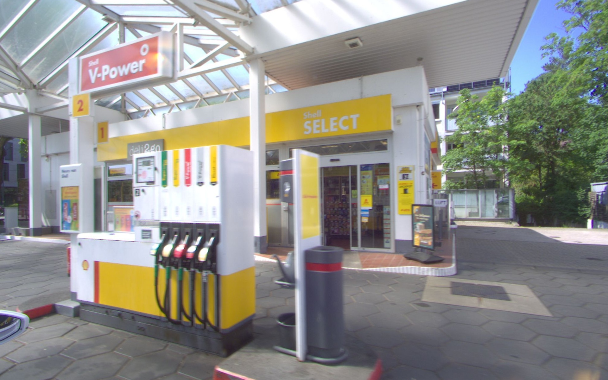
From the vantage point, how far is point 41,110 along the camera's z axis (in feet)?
41.6

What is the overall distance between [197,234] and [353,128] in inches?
217

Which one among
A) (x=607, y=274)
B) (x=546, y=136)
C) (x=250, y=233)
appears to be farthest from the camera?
(x=546, y=136)

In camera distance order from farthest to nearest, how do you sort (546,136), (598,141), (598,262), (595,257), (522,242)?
(546,136), (598,141), (522,242), (595,257), (598,262)

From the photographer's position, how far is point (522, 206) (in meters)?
30.3

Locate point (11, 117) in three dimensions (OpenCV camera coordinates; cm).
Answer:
(-1249, -322, 1325)

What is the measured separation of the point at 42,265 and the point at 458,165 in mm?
20101

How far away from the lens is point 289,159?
28.6ft

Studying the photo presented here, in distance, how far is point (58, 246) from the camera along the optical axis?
1031 centimetres

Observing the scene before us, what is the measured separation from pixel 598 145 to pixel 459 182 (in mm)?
8921

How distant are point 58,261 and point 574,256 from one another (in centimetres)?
1319

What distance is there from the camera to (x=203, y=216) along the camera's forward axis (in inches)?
119

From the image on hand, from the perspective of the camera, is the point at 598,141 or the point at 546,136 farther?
the point at 546,136

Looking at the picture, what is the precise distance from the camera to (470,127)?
19.3m

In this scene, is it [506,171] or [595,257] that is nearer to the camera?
[595,257]

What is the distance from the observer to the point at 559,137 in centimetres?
2785

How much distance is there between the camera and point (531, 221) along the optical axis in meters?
30.0

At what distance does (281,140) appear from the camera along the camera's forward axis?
8465 mm

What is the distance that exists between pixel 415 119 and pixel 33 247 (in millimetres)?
12303

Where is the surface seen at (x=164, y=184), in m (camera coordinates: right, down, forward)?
(-1.46, -0.12, 3.24)

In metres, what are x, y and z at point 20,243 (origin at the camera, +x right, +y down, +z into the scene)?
(-10.11, 1.65, 11.08)

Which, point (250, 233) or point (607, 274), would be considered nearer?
point (250, 233)

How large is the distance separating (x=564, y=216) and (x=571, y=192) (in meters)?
5.33
